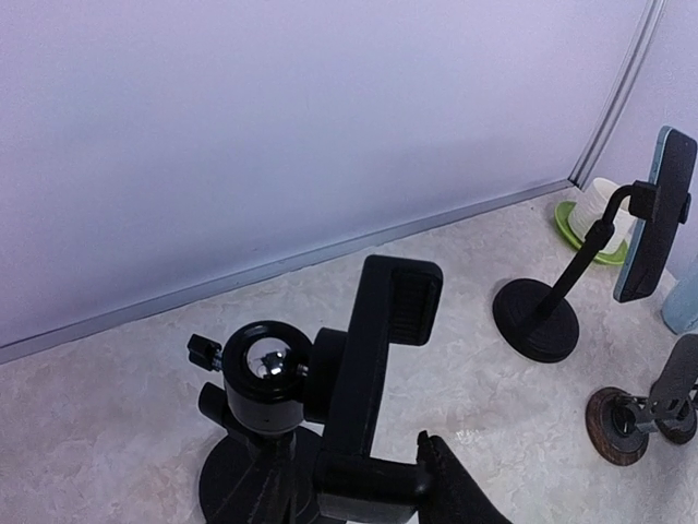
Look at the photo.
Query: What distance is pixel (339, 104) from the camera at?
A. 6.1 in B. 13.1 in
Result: B
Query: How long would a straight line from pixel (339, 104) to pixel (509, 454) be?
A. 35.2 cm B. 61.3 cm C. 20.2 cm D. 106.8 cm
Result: A
